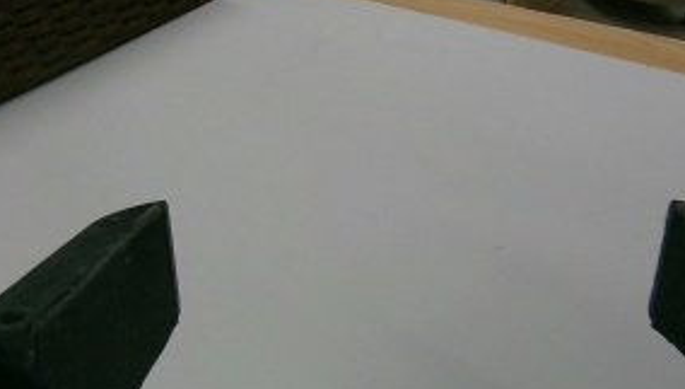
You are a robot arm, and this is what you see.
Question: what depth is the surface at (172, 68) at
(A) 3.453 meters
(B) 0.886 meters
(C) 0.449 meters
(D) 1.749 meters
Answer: C

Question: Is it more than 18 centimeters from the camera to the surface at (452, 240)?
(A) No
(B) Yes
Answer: B

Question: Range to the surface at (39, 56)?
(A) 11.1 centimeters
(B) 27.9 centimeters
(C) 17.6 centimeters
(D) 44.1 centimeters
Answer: D

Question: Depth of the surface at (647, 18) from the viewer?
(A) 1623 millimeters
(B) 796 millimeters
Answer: A

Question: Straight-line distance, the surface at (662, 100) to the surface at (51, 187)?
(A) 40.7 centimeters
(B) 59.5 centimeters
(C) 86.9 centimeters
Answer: A

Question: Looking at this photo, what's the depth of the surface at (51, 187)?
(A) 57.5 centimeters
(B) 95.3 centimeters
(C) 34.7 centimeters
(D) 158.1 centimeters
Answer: C

